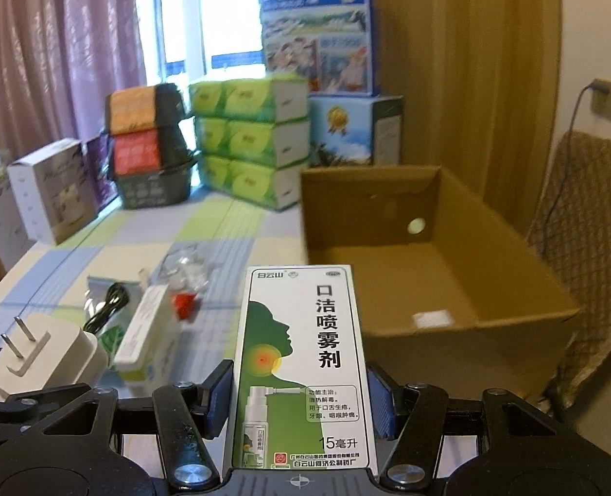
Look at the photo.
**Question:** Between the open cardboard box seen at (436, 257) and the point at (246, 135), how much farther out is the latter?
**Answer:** around 12.0cm

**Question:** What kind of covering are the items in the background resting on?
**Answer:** A checked tablecloth

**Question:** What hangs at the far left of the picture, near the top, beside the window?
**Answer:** Curtain

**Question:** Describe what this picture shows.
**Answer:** A black gripper holds a white and green carton with Chinese writing in front of a table scattered with packages and other items.

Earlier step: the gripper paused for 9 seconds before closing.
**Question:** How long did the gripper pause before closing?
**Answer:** 9 seconds

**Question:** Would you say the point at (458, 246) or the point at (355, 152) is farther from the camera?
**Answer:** the point at (355, 152)

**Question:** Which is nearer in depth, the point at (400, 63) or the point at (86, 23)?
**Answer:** the point at (400, 63)

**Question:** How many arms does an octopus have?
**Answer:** Eight arms

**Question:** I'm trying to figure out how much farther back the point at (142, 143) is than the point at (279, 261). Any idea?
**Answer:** around 12.1cm

